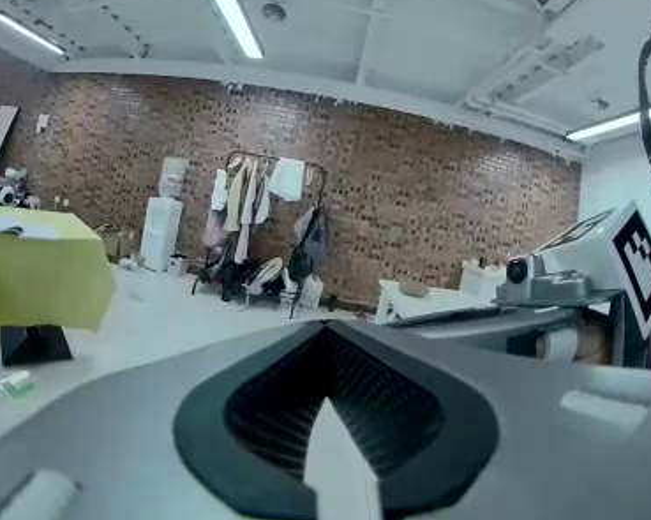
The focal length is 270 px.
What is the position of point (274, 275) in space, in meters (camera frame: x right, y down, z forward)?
(-0.507, 0.167, 2.669)

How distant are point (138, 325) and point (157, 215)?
145.5cm

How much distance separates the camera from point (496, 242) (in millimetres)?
3108

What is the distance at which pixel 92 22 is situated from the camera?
6.182 feet

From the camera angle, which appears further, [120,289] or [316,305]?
[316,305]

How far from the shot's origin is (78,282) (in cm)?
105.2

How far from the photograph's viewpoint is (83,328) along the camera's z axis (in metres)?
1.172

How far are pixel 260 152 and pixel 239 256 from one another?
1.270 m

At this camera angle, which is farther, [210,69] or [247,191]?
[210,69]

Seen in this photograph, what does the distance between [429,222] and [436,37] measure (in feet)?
6.636

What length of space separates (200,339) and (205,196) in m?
1.819

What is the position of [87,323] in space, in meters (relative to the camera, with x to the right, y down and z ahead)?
(-1.262, 0.414, 1.174)

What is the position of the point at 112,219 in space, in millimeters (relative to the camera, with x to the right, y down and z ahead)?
(-2916, -415, 3029)

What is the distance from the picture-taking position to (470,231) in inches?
121.19

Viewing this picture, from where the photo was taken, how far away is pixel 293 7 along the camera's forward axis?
1743mm

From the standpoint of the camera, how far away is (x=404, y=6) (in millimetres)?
1510

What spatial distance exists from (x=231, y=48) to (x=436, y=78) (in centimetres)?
259.1

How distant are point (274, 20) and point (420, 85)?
2046 mm

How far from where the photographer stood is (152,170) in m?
2.924

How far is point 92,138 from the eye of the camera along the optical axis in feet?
9.267
